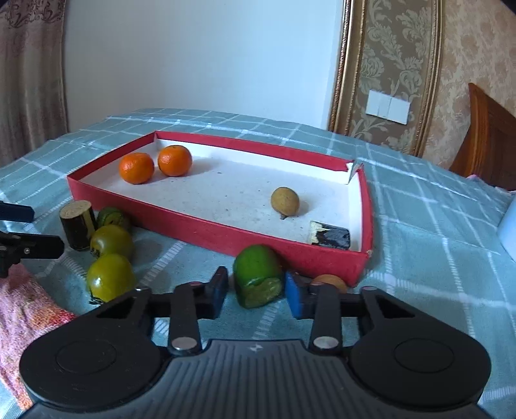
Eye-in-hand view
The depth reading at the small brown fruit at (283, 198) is 0.23 m.
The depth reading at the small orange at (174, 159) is 0.28 m.
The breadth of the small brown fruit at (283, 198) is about 0.03 m.
